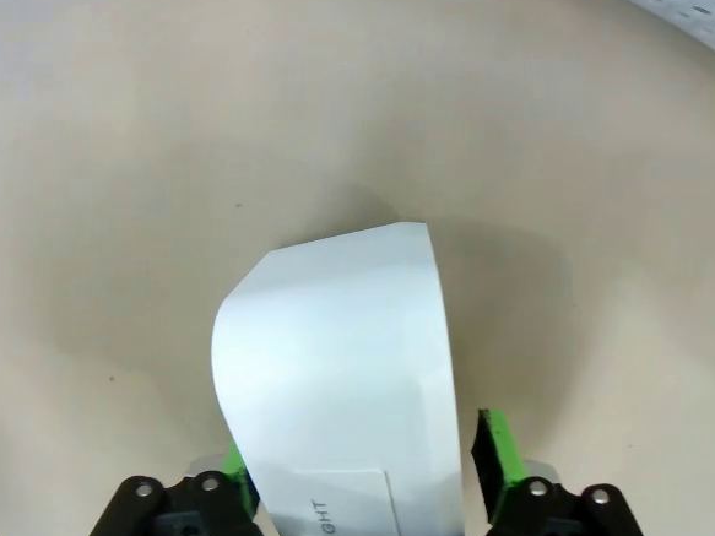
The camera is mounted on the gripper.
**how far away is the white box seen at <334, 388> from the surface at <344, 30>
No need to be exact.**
Straight line: 102 mm.

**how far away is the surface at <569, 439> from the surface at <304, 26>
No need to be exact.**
Straight line: 178 mm.

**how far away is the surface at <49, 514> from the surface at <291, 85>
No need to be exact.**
Straight line: 332 mm.

